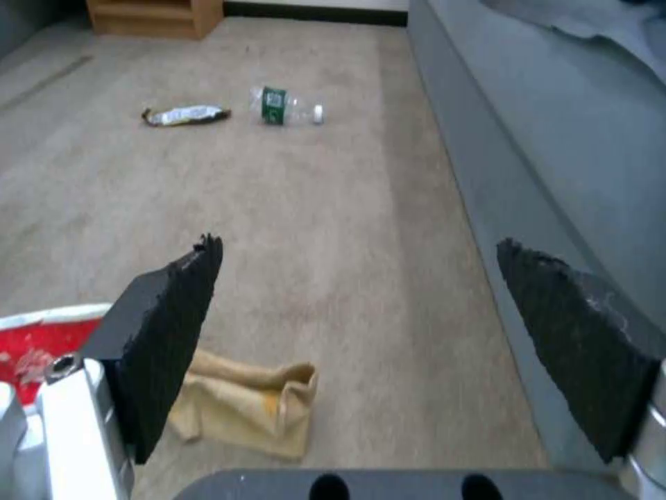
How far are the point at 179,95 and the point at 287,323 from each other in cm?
72.9

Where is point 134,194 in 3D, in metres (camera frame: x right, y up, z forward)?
(-0.376, 0.083, 0.636)

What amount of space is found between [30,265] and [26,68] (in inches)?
32.52

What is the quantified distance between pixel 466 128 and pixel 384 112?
0.351 m

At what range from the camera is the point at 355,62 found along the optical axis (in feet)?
3.857

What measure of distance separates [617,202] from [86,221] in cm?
71.8

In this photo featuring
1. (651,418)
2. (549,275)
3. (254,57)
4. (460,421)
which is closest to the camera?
(651,418)

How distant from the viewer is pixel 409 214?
62.3cm

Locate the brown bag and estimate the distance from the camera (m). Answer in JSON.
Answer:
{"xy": [250, 406], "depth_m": 0.334}

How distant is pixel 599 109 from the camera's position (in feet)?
0.837

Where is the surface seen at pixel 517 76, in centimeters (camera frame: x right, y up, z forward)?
(21.3, 15.3, 38.8)

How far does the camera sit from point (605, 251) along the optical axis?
0.248m

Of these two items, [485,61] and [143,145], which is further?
[143,145]

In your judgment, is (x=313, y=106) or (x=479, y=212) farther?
(x=313, y=106)

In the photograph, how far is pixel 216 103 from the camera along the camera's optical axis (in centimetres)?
91.6

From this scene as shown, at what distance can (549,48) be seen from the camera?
328 mm

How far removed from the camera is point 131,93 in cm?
94.4

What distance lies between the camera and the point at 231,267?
1.722 feet
